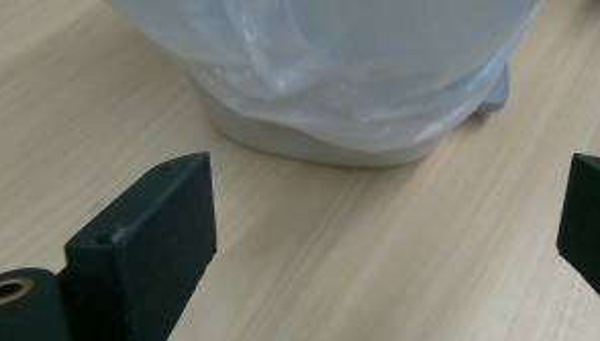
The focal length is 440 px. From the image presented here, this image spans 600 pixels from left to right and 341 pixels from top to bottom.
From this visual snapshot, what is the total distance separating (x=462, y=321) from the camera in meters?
0.231

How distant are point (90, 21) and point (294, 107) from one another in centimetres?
27.8

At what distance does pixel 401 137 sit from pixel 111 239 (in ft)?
0.542

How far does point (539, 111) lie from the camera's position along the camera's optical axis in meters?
0.305

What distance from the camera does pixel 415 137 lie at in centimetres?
21.7

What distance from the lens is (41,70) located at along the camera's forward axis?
1.167ft

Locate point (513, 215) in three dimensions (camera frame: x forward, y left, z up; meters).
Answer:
(0.262, -0.132, -0.028)

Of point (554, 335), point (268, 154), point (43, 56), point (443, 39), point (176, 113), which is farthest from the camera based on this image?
point (43, 56)

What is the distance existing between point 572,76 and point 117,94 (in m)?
0.345

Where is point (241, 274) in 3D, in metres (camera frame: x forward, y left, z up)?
(0.254, 0.031, -0.057)

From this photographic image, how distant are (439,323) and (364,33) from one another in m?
0.160

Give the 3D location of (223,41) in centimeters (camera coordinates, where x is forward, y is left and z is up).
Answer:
(16.6, 2.8, 4.8)

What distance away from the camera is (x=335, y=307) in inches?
9.45

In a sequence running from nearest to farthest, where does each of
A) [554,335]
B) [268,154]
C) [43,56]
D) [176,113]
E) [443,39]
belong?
[443,39]
[554,335]
[268,154]
[176,113]
[43,56]

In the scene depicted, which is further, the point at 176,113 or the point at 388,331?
the point at 176,113

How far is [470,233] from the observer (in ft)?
0.846

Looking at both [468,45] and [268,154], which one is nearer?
[468,45]

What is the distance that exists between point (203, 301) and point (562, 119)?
0.268 metres

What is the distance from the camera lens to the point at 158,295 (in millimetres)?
79

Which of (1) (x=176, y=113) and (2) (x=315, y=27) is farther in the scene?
(1) (x=176, y=113)

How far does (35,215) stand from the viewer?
0.284 m

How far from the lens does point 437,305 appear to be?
0.779 ft

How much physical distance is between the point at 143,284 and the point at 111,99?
0.290 metres
